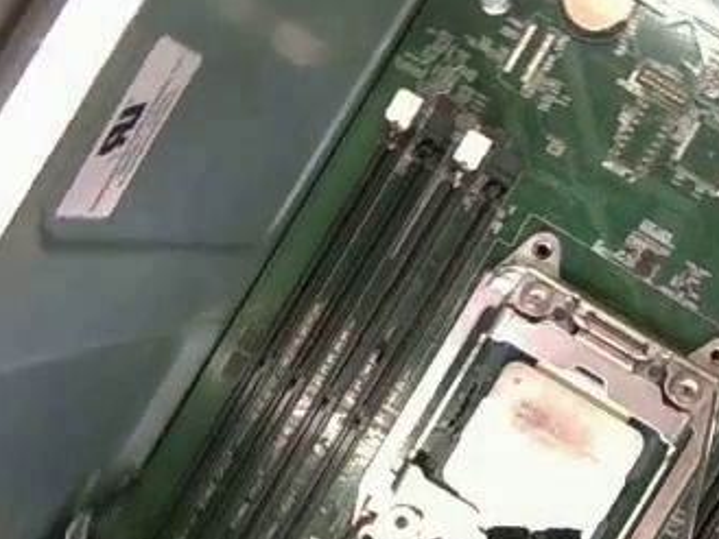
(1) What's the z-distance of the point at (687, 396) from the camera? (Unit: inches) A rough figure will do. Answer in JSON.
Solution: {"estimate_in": 9}
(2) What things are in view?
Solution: A green circuit board, dark memory slots with white latches, a processor in a metal frame, and a grey panel with a white label.
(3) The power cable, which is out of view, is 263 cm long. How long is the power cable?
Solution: The power cable is 263 cm long.
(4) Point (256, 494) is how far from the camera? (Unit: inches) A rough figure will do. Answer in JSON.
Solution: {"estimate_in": 10}
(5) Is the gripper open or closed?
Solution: Can't tell; no gripper is clearly visible.
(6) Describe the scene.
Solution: A close view looks down on a green circuit board with long dark memory slots running diagonally beside a processor held in a metal frame. The processor's shiny top has a reddish-brown smudge on it. A grey panel with a white label covers the left side.
